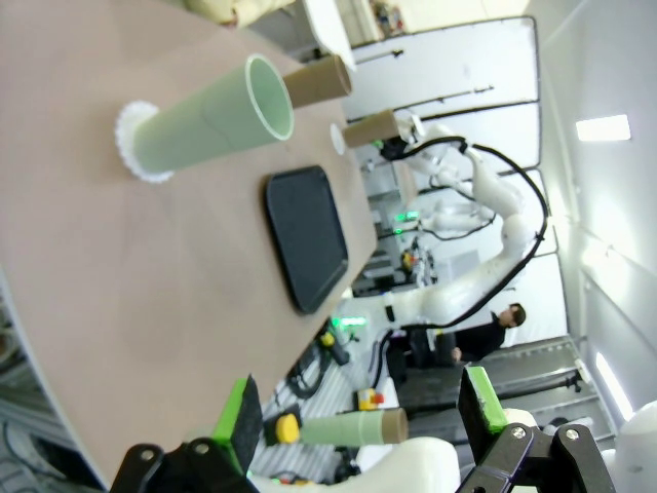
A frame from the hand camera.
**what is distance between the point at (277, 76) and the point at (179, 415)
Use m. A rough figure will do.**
0.37 meters.

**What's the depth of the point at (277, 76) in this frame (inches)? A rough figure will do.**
14 inches.

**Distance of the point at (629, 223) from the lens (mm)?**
2527 millimeters.

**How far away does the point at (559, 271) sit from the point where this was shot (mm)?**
3950 millimeters.

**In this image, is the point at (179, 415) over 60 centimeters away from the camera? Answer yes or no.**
No.

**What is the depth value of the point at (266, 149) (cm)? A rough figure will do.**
66 centimeters.

